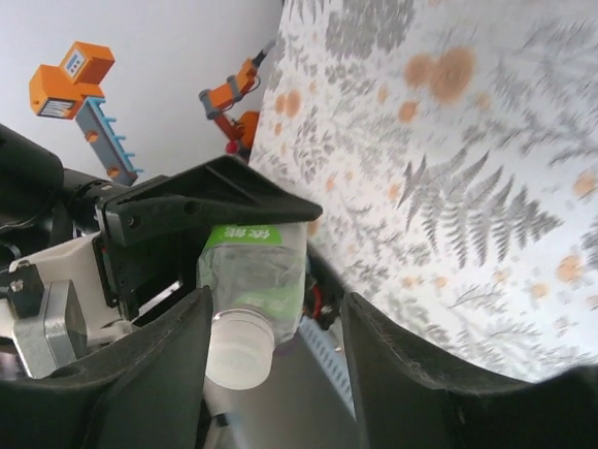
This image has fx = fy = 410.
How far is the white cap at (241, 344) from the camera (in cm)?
18.2
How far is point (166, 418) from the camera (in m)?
0.090
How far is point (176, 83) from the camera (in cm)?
67.9
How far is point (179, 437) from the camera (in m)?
0.101
